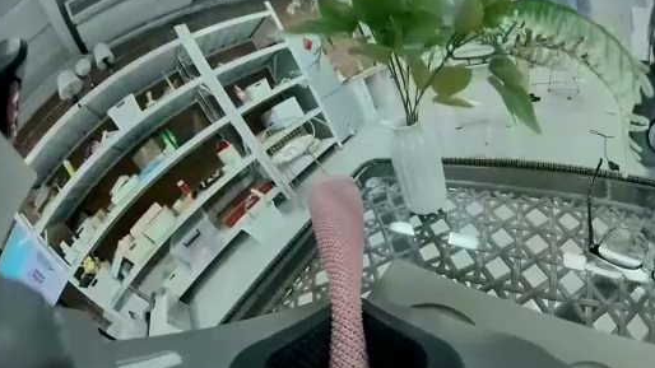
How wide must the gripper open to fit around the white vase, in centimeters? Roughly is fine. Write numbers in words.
six centimetres
